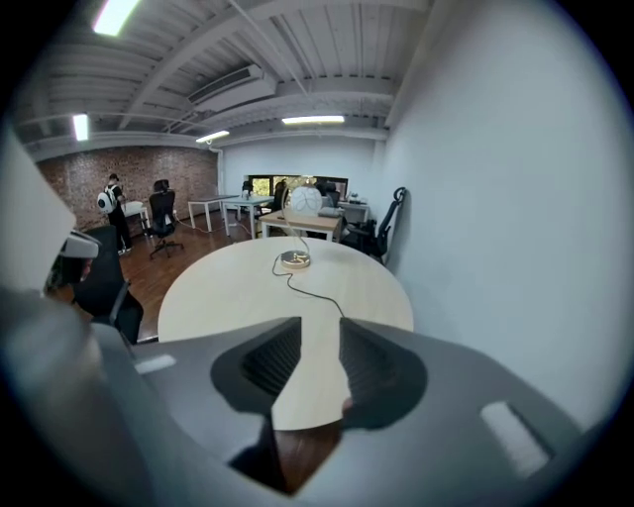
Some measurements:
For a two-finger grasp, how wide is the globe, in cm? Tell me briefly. Maybe 12 cm.
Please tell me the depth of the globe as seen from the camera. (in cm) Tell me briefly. I'd say 54 cm.
